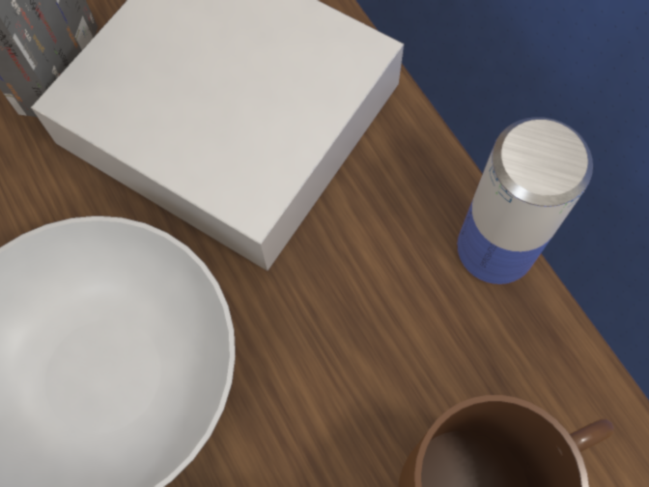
Estimate the camera's range to the surface at column 167, row 172. (in mm) No need to be exact.
~490mm
Out of the surface at column 521, row 128 and the bowl @ column 79, row 360, which is closer in?
the surface at column 521, row 128
Checking: how far is the can @ column 522, row 198 from the box @ column 224, row 109? (in mm) No need to be exact.
~216mm
